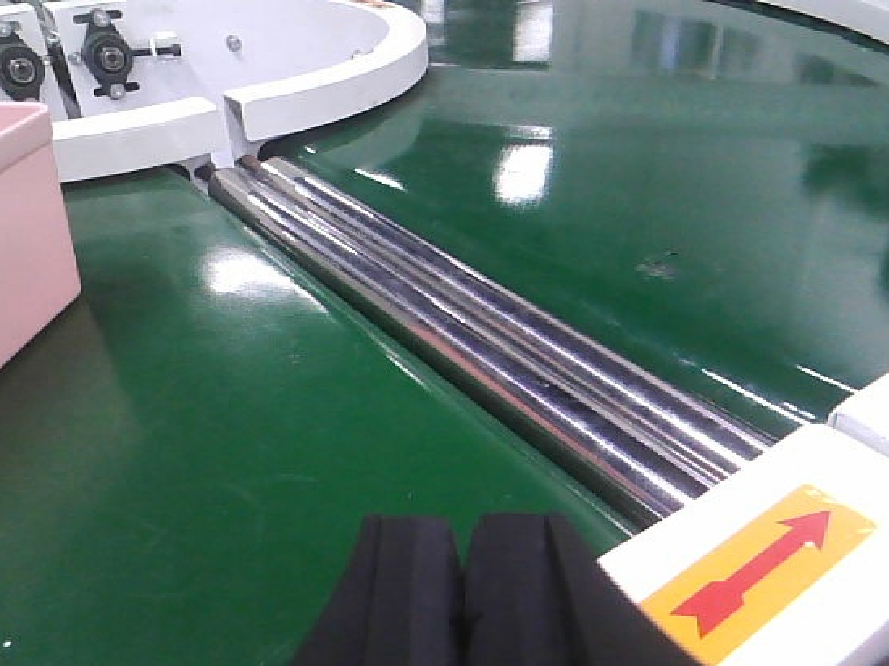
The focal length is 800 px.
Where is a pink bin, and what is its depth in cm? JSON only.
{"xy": [2, 242], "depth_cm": 37.3}
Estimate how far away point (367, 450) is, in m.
0.341
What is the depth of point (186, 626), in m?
0.270
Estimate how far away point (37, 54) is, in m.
0.975
